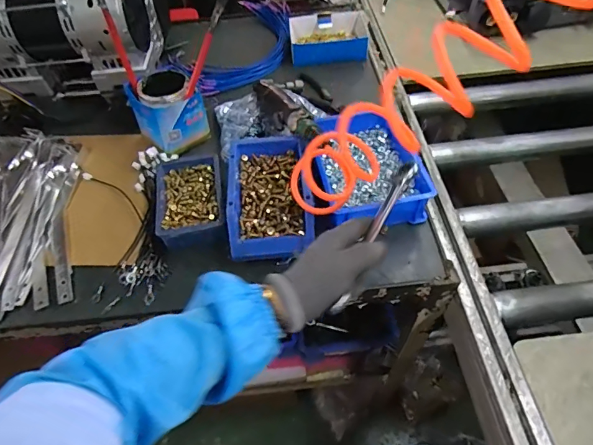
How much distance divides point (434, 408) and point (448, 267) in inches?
28.69

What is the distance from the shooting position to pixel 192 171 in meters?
0.639

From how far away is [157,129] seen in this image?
0.664 metres

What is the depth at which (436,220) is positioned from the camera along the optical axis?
24.44 inches

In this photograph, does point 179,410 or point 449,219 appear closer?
point 179,410

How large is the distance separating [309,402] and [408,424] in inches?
11.07

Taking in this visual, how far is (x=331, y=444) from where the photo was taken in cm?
114.5

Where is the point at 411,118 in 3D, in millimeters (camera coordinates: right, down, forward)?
(216, -196, 775)

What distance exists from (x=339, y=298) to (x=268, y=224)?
0.659ft

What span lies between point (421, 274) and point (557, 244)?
45.9 cm

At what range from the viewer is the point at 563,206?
0.640 metres

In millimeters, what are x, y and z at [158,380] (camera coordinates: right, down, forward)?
(-116, 133, 346)

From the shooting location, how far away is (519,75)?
87.2cm

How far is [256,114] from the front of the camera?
74.1cm

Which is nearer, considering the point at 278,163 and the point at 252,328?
the point at 252,328

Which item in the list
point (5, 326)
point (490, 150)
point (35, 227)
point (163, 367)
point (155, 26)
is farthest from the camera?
point (155, 26)

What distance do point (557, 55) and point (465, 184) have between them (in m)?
0.398

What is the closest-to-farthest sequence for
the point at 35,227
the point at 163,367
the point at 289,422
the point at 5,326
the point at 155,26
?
the point at 163,367 → the point at 5,326 → the point at 35,227 → the point at 155,26 → the point at 289,422

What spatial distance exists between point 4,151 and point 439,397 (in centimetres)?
111.7

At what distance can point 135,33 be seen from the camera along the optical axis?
0.701 m

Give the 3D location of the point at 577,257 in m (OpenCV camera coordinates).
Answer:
(0.567, 0.071, 0.830)

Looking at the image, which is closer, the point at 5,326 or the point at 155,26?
the point at 5,326

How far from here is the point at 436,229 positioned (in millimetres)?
609
